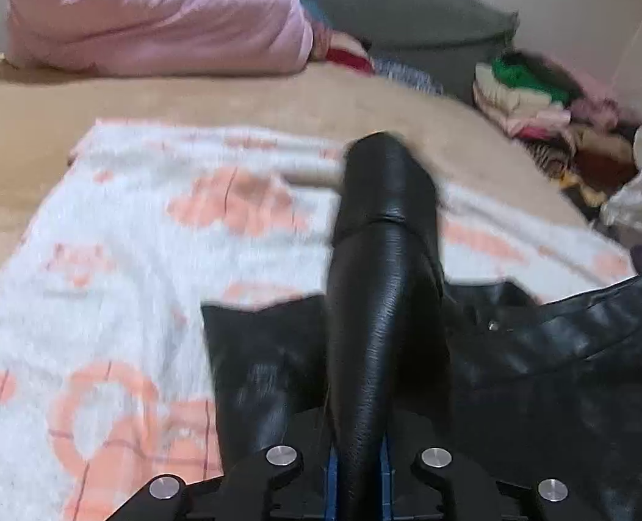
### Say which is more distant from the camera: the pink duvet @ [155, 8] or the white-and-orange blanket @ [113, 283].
The pink duvet.

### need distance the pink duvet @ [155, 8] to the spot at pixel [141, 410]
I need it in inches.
30.4 inches.

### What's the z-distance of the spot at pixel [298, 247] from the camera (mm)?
350 millimeters.

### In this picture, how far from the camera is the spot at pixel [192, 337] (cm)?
23.7 centimeters.

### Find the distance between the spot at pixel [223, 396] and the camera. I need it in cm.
17.8 centimeters.

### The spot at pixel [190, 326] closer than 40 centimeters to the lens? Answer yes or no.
Yes.

